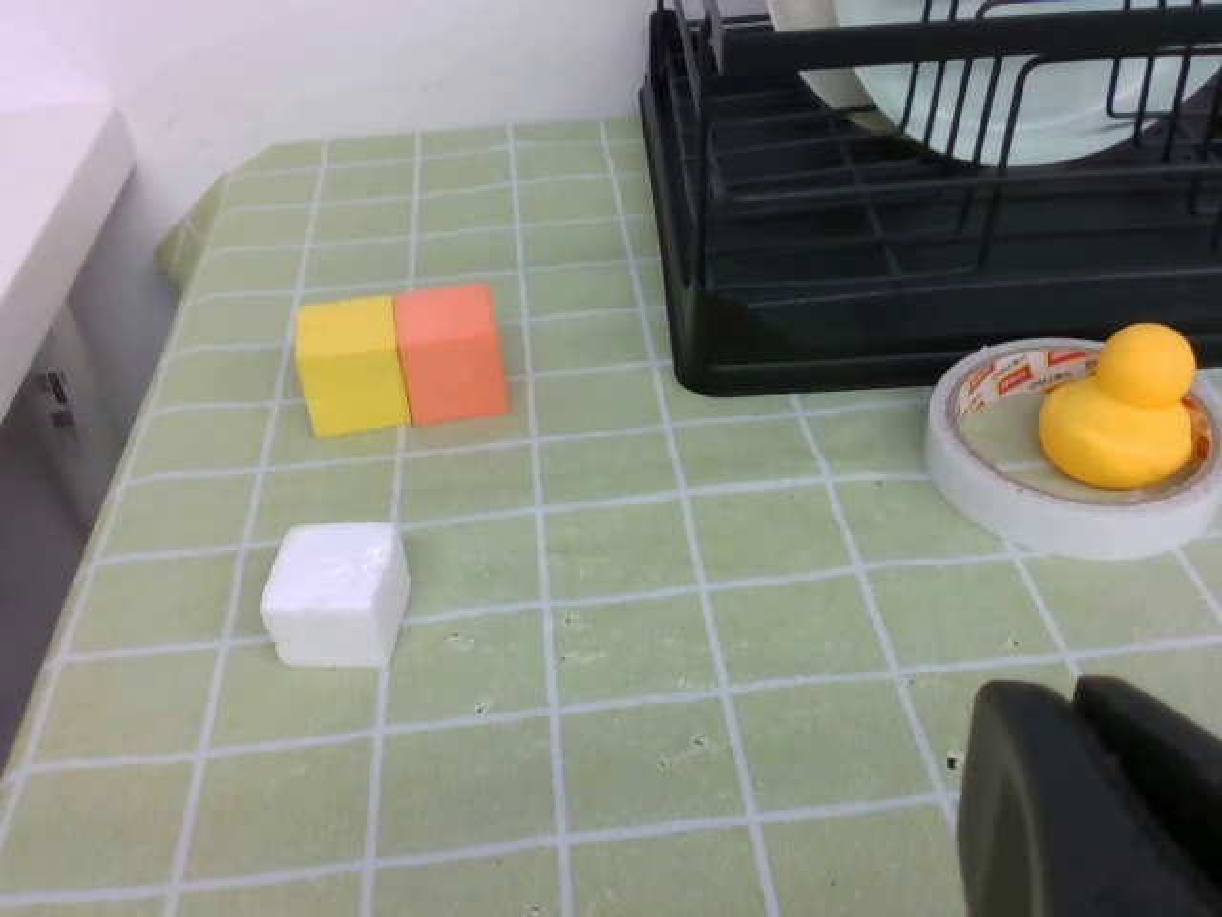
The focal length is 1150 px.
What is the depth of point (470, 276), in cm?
54.0
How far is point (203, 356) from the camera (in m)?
0.499
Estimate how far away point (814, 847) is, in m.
0.294
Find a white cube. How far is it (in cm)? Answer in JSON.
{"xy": [337, 595], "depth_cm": 34.2}
